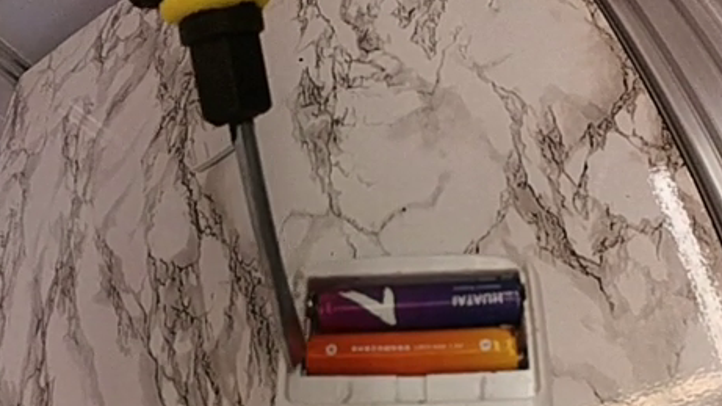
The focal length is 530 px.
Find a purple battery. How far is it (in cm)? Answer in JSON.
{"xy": [487, 303], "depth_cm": 10.6}
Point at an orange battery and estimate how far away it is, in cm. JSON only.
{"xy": [478, 350], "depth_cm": 10.1}
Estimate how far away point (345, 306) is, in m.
0.109
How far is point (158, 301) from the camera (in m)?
0.348
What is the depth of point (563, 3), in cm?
32.3
